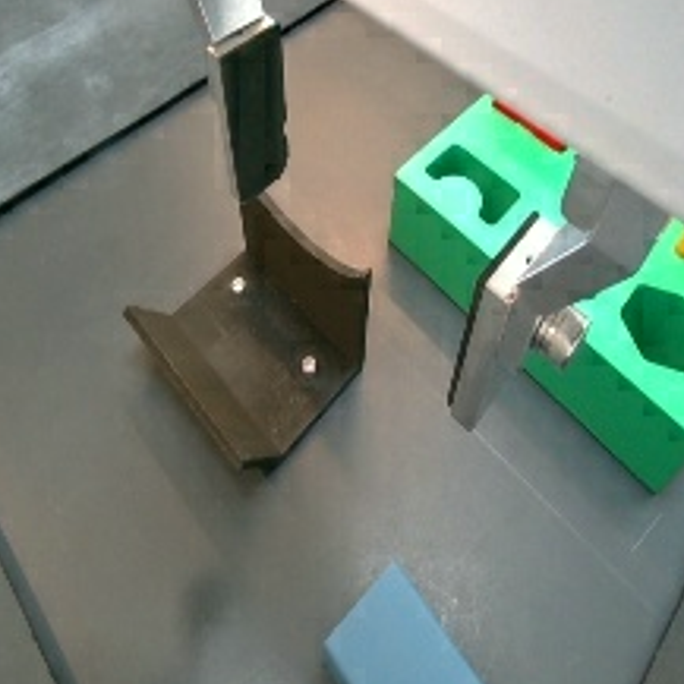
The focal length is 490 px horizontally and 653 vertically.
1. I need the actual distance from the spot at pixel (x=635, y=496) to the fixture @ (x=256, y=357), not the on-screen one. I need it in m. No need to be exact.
roughly 0.25 m
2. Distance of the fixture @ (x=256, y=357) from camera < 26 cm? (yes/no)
no
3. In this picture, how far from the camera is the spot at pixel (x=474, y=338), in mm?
roughly 118 mm
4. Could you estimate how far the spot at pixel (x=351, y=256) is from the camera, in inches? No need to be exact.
roughly 15 in
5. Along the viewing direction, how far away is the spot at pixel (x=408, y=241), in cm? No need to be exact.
roughly 38 cm
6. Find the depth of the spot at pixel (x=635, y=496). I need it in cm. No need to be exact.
roughly 31 cm
